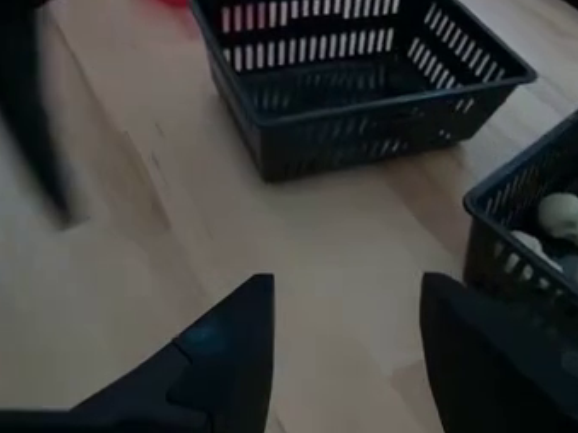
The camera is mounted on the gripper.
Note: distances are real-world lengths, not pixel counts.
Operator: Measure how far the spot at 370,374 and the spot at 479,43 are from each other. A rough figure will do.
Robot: 192mm
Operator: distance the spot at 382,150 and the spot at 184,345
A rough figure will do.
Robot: 227mm
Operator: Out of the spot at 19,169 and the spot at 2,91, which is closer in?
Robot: the spot at 2,91
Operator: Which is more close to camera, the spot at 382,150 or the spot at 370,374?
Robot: the spot at 370,374
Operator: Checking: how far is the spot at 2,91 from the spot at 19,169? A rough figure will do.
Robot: 135mm
